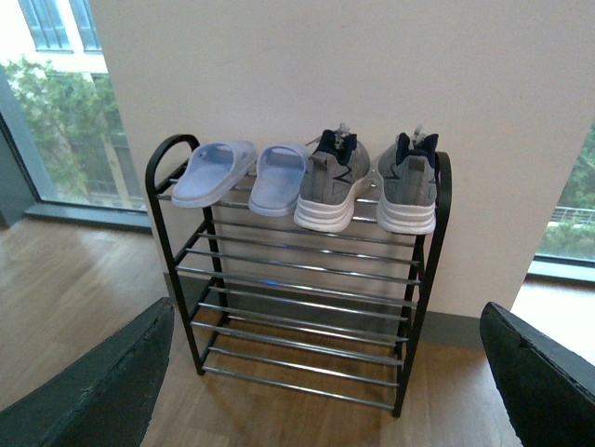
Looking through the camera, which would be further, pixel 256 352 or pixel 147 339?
pixel 256 352

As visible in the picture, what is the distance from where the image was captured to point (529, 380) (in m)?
0.080

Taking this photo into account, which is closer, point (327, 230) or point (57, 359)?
point (327, 230)

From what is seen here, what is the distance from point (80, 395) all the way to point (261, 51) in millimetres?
667

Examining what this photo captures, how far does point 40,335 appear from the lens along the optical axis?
1076 millimetres

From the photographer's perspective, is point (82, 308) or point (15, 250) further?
point (15, 250)

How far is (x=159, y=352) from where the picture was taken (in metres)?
0.089

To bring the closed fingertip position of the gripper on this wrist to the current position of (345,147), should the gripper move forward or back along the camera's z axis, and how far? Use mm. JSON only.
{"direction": "forward", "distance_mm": 440}

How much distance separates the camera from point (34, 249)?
1430 mm

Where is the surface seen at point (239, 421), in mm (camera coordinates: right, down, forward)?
(-132, 437, 833)

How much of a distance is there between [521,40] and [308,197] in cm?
40.0

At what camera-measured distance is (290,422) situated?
0.830 metres

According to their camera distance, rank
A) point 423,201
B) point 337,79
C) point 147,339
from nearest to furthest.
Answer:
point 147,339 < point 423,201 < point 337,79

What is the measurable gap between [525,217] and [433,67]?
337 mm

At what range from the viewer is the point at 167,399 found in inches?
34.56

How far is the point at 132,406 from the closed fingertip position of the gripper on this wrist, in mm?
51

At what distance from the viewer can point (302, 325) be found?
94.4cm

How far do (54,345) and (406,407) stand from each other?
971mm

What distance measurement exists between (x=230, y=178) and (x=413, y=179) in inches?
11.12

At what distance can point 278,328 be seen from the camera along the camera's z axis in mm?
1034

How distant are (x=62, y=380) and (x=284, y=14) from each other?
2.141 ft

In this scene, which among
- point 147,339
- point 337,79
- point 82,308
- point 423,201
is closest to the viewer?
point 147,339

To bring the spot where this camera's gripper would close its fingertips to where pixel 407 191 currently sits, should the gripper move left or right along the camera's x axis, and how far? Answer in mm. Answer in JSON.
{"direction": "right", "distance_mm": 142}

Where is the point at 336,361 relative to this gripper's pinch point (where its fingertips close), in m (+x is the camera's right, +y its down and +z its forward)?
(0.092, 0.325, 0.862)

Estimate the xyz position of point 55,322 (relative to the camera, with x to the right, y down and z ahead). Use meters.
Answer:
(-0.738, 0.288, 1.117)

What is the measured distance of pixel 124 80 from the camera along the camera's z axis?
0.728 m

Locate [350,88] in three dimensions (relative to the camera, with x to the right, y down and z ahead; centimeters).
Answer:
(9.0, -24.1, 63.6)
